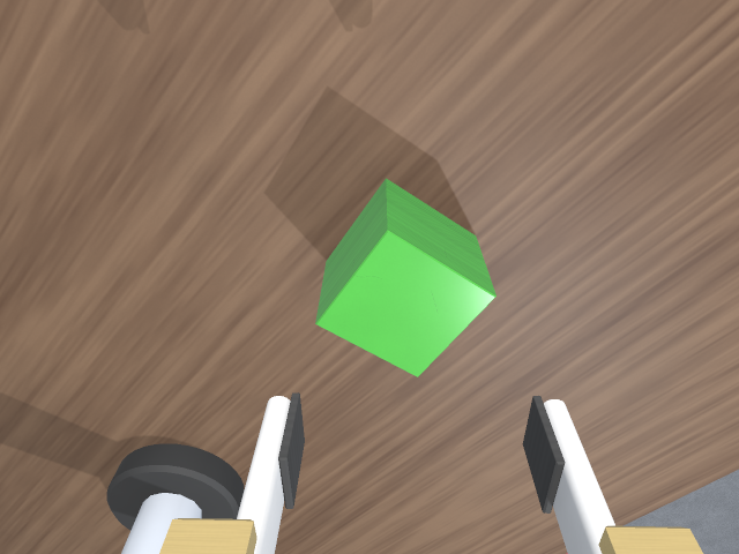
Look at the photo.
Query: How far away does the cube near (403,281) sit from the point where this was shot? (Unit: cm)
Result: around 20.8 cm
Query: distance camera the surface at (393,530)
(Unit: cm)
Result: around 39.3 cm
Query: The surface at (185,15) vs the surface at (158,216), which is nearer the lens?
Result: the surface at (185,15)
Query: The surface at (360,88) or the surface at (378,494): which one is farther away from the camera?
Result: the surface at (378,494)
Query: Next, the distance between the surface at (158,216) and the cube near (403,281). (Unit: cm)
Result: around 13.1 cm
Query: How much distance lies between the surface at (357,443) and the surface at (378,494), point to point? (Unit: cm)
Result: around 5.6 cm
Query: Depth reading at the surface at (39,381)? (Unit: cm)
Result: around 31.6 cm
Query: Checking: how far is the surface at (357,443) from my camera right now? (Unit: cm)
Result: around 34.1 cm
